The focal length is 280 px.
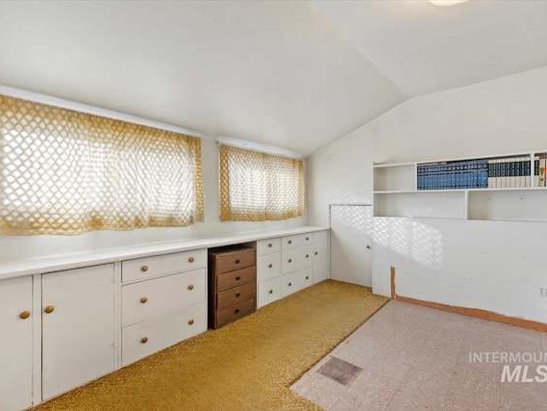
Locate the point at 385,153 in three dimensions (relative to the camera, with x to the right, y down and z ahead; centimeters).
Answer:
(147, -68, 359)

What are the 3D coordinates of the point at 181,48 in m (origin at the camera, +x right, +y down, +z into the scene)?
(-0.61, -1.04, 1.84)

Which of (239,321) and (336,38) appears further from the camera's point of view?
(239,321)

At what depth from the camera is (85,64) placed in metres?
1.78

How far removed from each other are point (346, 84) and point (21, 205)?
9.25ft

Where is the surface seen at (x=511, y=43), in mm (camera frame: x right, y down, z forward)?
(1942, -1315, 2201)

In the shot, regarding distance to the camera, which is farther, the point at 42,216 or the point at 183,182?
the point at 183,182

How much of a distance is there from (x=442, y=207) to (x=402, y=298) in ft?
3.82

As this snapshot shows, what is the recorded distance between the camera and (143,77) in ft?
6.59

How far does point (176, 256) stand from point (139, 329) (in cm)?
58

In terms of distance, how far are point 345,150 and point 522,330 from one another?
8.94 feet

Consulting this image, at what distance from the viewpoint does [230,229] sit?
131 inches

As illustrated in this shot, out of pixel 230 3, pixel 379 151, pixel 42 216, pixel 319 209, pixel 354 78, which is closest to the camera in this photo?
pixel 230 3

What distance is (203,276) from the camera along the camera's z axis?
8.18ft

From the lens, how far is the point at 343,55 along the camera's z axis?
230 centimetres

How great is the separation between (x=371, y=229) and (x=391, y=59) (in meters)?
2.05

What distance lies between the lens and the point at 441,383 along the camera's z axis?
1.75 metres

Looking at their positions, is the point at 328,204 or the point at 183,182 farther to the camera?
the point at 328,204

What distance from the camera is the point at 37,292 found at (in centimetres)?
164

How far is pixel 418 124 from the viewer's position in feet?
10.9

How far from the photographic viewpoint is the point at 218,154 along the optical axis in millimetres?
3187

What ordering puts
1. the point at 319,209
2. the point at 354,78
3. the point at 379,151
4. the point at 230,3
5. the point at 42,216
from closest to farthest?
1. the point at 230,3
2. the point at 42,216
3. the point at 354,78
4. the point at 379,151
5. the point at 319,209

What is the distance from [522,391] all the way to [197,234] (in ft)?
9.23
